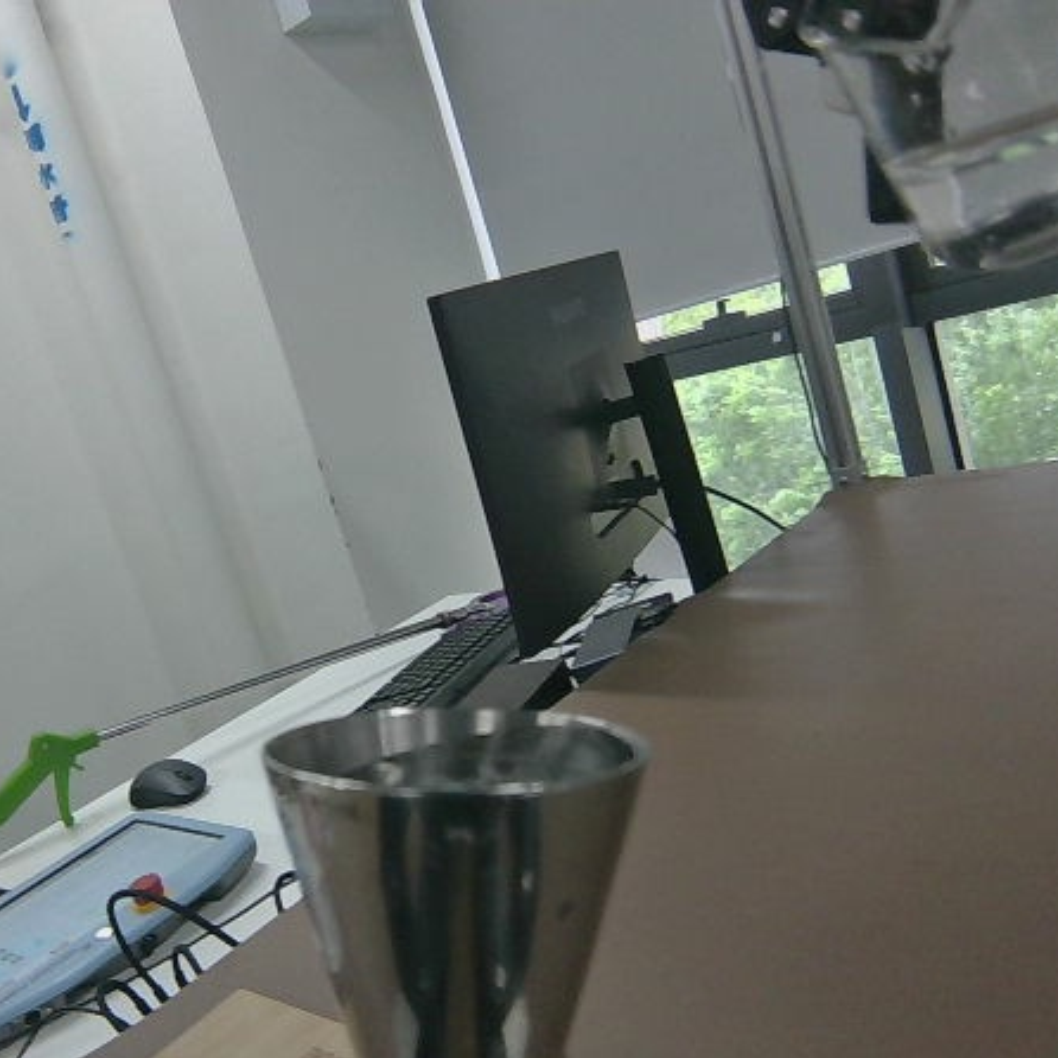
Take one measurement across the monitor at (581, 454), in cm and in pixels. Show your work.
Real size ~ 31.5 cm
Edge pixels: (533, 272), (615, 579)
Size in pixels = sqrt((615 - 533)**2 + (579 - 272)**2) = 318 px
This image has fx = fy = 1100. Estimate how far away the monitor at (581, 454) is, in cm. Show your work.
Distance = focal length * real size / size in pixels = 1100 * 31.5 / 318 = 109.0 cm
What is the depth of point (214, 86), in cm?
236.9
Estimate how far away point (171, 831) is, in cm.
110.4
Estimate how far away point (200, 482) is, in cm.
271.4
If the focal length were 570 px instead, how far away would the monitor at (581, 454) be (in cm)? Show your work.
Distance = focal length * real size / size in pixels = 570 * 31.5 / 318 = 56.5 cm
